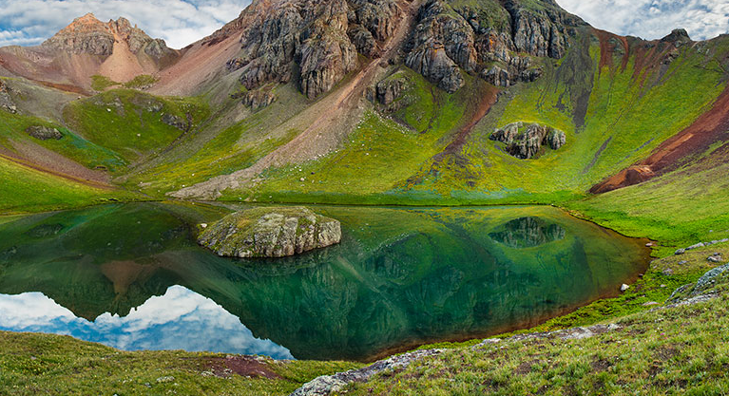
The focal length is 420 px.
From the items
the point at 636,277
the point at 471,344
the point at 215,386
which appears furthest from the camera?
the point at 636,277

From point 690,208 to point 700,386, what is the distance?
288 ft

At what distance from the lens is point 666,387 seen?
16156 millimetres

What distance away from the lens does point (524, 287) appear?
5805cm

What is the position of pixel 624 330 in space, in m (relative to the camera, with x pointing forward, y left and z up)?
(28.83, -14.52, -7.50)

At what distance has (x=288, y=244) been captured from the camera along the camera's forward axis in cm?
7138

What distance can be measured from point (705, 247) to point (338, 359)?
177 ft

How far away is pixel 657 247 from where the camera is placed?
239ft

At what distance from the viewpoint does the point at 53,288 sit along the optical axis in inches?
2004

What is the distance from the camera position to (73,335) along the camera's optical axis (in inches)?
1539

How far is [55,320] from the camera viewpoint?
1675 inches

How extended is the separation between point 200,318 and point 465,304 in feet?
99.6

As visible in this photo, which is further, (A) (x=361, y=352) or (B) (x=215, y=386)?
(A) (x=361, y=352)

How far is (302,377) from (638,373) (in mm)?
20489

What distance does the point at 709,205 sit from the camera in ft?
290

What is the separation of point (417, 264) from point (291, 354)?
3155cm

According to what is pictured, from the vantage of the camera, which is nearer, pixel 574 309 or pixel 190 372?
pixel 190 372

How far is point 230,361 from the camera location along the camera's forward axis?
32.2 meters

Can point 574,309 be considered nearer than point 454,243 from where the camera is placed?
Yes

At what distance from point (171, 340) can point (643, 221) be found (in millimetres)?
85122

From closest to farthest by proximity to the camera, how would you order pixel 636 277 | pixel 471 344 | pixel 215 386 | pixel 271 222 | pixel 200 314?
1. pixel 215 386
2. pixel 471 344
3. pixel 200 314
4. pixel 636 277
5. pixel 271 222

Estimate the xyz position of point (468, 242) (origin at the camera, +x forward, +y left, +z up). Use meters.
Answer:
(80.80, -16.96, -7.61)

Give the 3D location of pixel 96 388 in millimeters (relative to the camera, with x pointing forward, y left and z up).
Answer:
(22474, 15425, -10929)
